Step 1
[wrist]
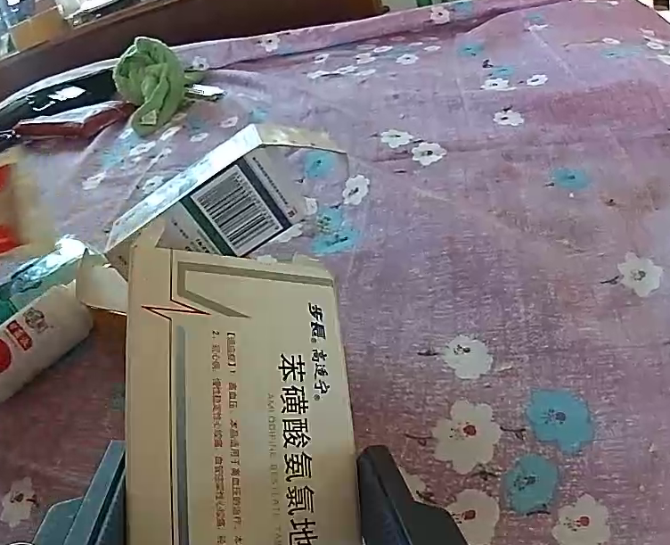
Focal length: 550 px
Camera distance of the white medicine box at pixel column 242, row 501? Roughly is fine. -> Around 10 cm.
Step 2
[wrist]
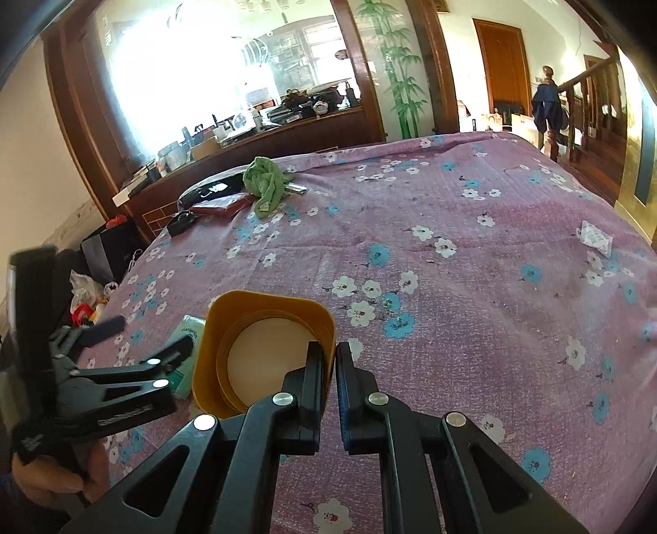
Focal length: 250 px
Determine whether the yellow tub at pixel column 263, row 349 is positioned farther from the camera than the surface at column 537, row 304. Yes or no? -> No.
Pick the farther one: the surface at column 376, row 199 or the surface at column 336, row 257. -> The surface at column 376, row 199.
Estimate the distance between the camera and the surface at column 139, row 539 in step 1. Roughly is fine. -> Around 9 cm.
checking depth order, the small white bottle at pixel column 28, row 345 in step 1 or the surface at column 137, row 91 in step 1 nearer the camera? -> The small white bottle at pixel column 28, row 345 in step 1.
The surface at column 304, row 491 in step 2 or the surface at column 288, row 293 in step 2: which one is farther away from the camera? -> The surface at column 288, row 293 in step 2.
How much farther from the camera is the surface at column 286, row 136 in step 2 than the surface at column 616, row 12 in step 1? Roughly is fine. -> 15 cm.
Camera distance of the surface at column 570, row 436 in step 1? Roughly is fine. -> Around 16 cm.
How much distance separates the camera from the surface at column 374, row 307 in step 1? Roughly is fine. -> Around 23 cm.
